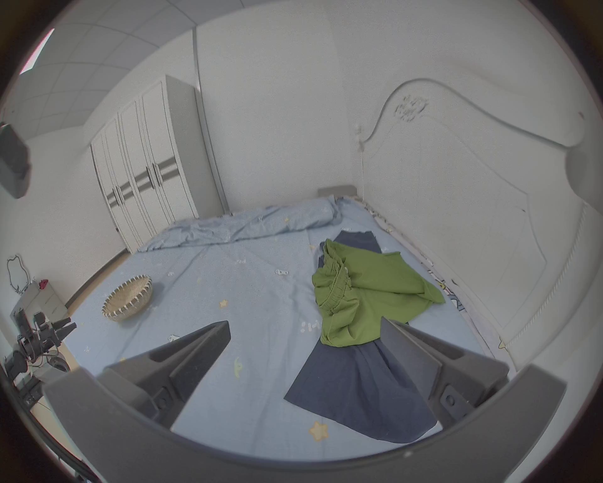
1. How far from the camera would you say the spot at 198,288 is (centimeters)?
About 57.4 cm.
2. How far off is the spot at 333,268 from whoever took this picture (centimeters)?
About 46.2 cm.
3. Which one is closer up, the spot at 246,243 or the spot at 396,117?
The spot at 396,117.
